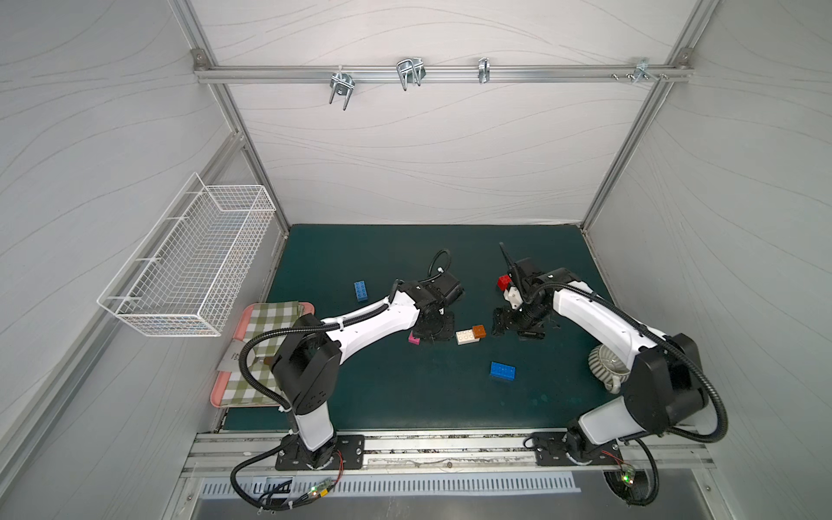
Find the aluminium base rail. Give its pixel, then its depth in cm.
(451, 450), 76.3 cm
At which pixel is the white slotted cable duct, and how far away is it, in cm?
(550, 481), 71.8 cm
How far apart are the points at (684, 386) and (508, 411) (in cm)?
44.3
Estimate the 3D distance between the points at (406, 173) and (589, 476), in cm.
98.5
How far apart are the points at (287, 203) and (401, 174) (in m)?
0.449
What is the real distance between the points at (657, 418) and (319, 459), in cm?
60.9
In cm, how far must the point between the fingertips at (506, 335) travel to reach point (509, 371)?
10.2
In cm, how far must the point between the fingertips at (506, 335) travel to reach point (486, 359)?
10.6
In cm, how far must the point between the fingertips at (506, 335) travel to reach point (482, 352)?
11.0
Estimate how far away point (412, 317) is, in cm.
59.0
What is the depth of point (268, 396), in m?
0.486
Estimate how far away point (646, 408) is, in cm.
45.9
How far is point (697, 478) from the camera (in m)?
0.726
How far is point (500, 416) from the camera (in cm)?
81.1
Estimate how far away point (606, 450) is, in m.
0.751
